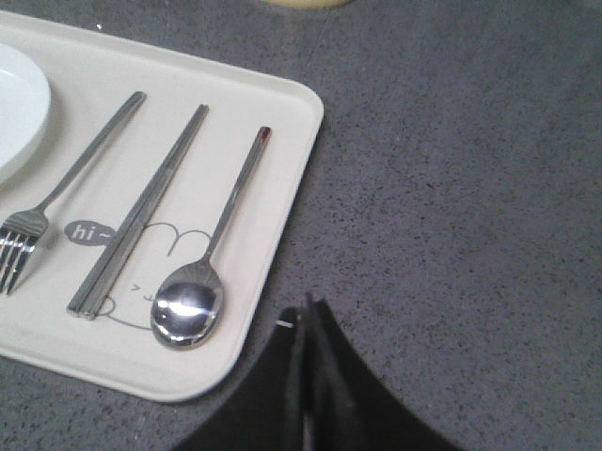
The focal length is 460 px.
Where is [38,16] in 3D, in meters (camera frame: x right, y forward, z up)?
(-0.236, 0.423, 0.180)

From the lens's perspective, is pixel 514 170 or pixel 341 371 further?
pixel 514 170

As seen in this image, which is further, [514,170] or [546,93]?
[546,93]

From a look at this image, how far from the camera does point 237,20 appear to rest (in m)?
0.456

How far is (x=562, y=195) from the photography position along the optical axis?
13.69 inches

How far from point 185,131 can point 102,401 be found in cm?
19.5

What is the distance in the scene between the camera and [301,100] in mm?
378

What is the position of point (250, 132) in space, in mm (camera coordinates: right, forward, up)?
(-36, 356, 63)

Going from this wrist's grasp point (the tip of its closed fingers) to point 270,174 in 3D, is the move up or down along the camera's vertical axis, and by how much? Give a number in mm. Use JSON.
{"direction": "up", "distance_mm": 61}

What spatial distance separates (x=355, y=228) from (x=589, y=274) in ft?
0.506

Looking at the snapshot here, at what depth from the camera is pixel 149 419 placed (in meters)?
0.223

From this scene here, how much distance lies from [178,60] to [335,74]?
0.449 ft

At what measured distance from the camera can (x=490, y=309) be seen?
280 millimetres

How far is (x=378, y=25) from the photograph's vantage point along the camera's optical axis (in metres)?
0.477

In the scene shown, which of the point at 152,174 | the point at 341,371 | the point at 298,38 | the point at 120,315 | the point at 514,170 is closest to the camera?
the point at 341,371

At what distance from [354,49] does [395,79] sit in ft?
0.182

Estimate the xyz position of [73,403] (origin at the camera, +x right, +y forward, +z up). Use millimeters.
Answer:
(-108, 224, -91)

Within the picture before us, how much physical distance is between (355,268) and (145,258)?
5.02 inches

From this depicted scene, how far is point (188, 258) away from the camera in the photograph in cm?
28.1

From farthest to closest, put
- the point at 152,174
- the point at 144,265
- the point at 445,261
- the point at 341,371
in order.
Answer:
the point at 152,174
the point at 445,261
the point at 144,265
the point at 341,371

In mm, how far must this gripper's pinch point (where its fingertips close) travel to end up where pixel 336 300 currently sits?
159

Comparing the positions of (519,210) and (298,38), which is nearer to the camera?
(519,210)

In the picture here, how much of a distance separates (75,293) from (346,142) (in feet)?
0.710

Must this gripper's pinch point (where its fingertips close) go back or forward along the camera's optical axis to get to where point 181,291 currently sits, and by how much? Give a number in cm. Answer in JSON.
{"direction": "forward", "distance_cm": 13.5}

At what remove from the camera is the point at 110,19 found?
1.419 ft

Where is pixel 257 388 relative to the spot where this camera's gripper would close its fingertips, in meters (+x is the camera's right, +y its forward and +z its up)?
(-0.010, -0.040, 0.003)

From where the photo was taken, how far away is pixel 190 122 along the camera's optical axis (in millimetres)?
353
